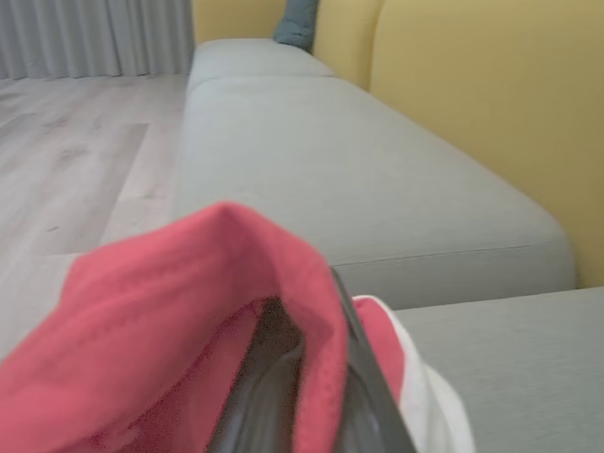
Prompt: pixel [56, 18] vs pixel [272, 73], which is further away
Response: Pixel [56, 18] is deeper.

Prompt: How far away from the viewer does pixel [581, 196] sit, in m? No need to be exact.
Response: Looks like 0.6 m.

Prompt: Out of pixel [394, 84] and pixel [58, 144], which is closer in?
Response: Pretty sure it's pixel [394, 84].

Prompt: Say whether pixel [35, 51] sits closer to the lens than pixel [146, 204] does.
Response: No.

Prompt: In the actual world, pixel [581, 196] is how far from pixel [58, 144], in m? No need to be exact.
Response: Around 2.0 m.

